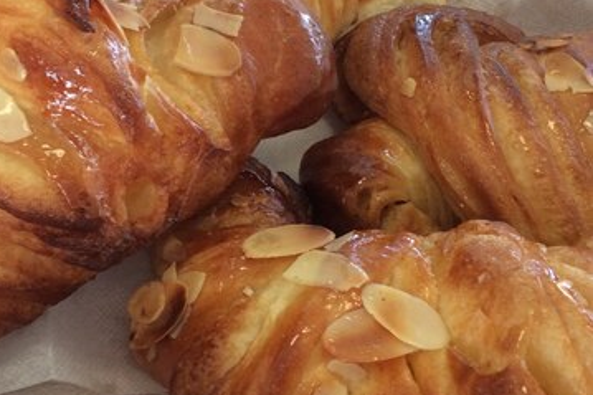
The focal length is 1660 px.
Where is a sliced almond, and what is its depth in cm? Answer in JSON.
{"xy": [286, 240], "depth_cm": 36.5}
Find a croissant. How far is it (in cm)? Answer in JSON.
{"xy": [32, 136], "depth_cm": 34.7}
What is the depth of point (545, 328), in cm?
33.1
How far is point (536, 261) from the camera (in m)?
0.34
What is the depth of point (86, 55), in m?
0.35
